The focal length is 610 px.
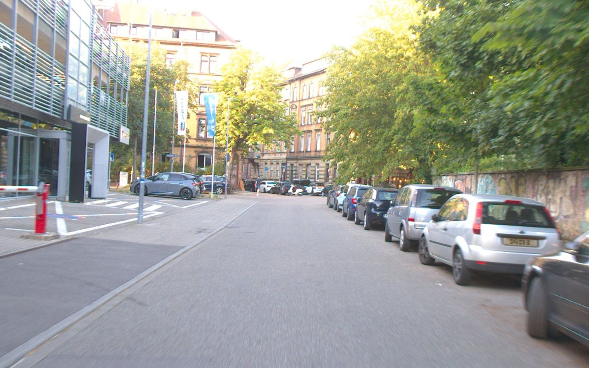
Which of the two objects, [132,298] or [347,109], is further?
[347,109]

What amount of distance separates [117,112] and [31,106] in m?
19.2

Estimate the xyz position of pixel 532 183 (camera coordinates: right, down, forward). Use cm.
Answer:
(755, -1, 1904)

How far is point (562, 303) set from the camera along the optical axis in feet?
19.9

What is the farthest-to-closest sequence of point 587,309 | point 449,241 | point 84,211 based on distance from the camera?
point 84,211 → point 449,241 → point 587,309

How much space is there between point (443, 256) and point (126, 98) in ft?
115

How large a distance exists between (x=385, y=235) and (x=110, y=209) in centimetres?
1072

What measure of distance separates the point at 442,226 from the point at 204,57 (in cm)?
6073

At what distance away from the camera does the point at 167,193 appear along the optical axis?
124 ft

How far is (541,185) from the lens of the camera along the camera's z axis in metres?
18.4

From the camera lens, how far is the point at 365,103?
31215mm

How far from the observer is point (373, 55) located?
31.6 metres

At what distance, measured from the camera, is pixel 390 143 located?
113ft

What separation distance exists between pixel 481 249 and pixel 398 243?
7369 mm

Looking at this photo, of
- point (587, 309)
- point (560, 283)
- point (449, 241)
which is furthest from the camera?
point (449, 241)

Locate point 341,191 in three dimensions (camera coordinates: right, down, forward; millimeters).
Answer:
(2559, 403, 33109)

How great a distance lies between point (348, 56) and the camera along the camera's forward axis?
34.2 m

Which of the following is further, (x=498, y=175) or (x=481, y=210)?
(x=498, y=175)

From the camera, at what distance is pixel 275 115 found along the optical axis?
57579 millimetres

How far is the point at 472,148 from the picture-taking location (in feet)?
62.8

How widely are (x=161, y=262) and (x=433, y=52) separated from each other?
1052cm

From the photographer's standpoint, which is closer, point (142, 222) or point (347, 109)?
point (142, 222)

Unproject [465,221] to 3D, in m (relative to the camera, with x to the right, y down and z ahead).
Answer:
(2.85, 0.60, 10.07)
